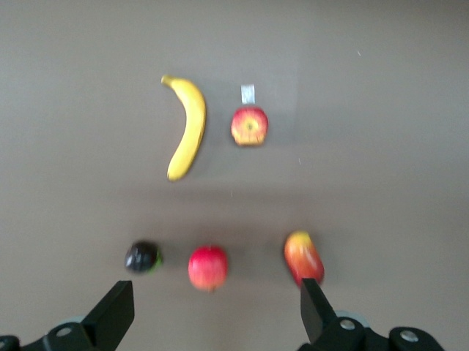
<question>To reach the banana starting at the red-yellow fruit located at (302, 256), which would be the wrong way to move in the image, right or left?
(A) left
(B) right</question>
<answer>(B) right</answer>
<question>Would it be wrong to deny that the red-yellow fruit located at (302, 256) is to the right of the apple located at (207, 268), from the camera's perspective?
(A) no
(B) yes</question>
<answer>(B) yes</answer>
